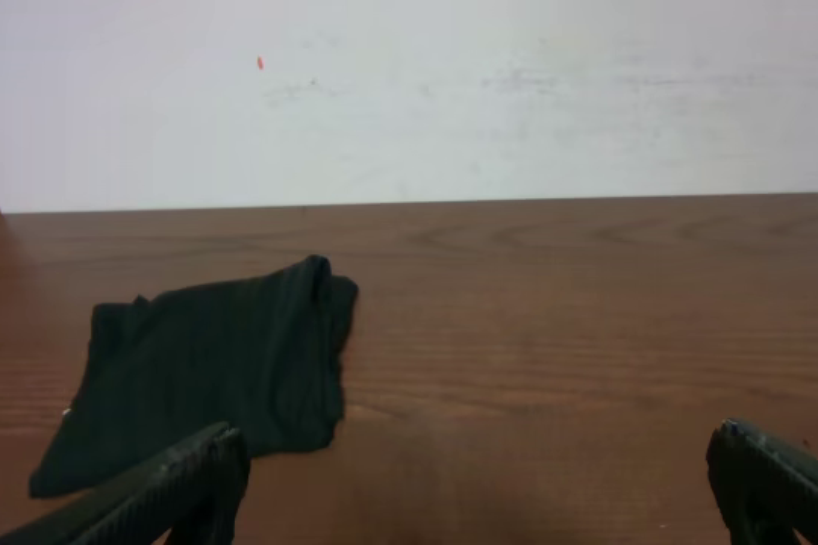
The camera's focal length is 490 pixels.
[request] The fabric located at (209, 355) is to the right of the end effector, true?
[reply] no
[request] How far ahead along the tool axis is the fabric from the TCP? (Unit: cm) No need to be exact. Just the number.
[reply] 20
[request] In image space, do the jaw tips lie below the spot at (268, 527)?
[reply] no
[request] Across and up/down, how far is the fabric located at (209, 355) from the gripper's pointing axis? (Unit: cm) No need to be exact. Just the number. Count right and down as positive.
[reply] -18, 12
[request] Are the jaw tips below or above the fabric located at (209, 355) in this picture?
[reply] below
